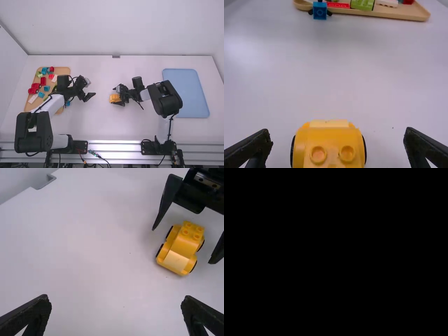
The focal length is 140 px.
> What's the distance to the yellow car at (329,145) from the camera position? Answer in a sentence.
The yellow car at (329,145) is at a depth of 8.7 cm.
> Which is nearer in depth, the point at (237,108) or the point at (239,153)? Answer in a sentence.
Measured from the camera, the closer of the point at (237,108) and the point at (239,153) is the point at (239,153).
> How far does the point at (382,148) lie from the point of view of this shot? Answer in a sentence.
The point at (382,148) has a depth from the camera of 13.9 cm.
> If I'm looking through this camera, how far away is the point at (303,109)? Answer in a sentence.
Measured from the camera, the point at (303,109) is 16.3 cm away.
